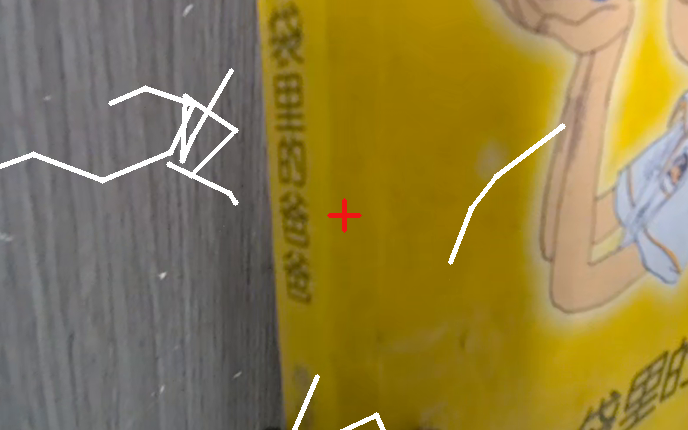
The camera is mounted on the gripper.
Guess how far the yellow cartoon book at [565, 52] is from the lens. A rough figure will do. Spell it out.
Eight centimetres.
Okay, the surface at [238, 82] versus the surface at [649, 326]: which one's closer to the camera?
The surface at [649, 326].
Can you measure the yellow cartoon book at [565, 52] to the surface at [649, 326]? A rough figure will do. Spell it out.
Six centimetres.
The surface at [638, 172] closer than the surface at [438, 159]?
No.
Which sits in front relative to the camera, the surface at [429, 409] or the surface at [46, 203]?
The surface at [429, 409].
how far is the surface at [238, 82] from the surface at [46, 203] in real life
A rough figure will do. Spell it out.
Five centimetres.
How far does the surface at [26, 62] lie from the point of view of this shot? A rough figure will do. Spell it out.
Thirteen centimetres.
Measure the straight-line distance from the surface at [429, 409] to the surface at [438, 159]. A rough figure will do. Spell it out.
Four centimetres.
